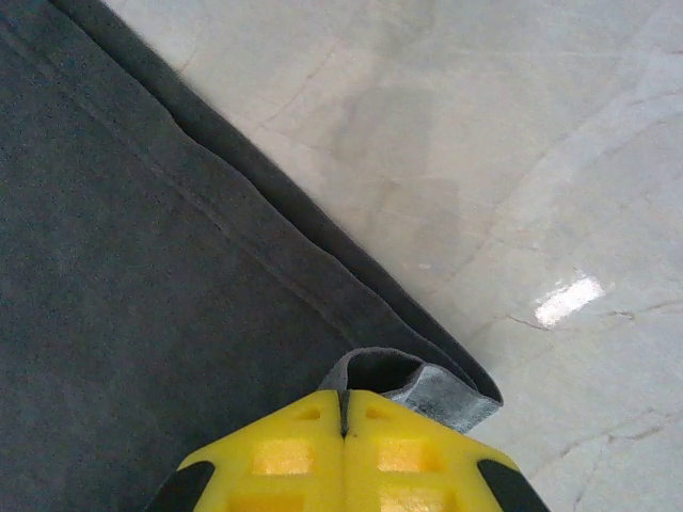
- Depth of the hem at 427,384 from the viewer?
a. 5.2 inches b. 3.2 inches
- a.
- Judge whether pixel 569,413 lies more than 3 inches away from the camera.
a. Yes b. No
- a.
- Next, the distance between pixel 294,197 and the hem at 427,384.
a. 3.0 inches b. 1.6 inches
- a.
